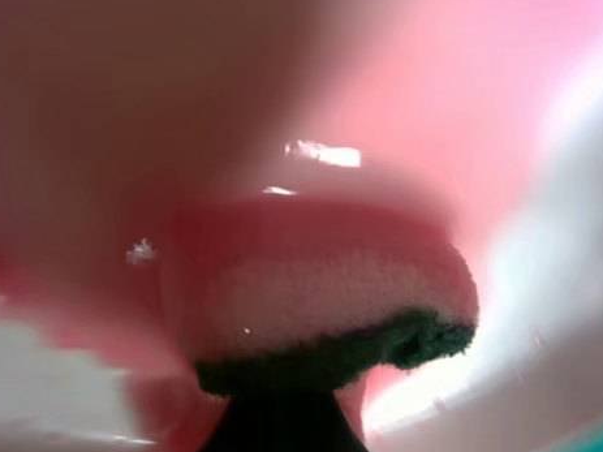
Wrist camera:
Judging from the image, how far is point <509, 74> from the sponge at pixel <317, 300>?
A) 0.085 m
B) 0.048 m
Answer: B
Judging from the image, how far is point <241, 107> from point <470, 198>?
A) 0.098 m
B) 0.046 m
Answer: B
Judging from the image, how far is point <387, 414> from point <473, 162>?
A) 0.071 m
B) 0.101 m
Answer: A
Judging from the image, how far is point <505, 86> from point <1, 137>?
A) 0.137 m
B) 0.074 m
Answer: B
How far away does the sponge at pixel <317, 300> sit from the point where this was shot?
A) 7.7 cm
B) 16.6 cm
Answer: A
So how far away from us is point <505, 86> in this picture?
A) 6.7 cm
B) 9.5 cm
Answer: A
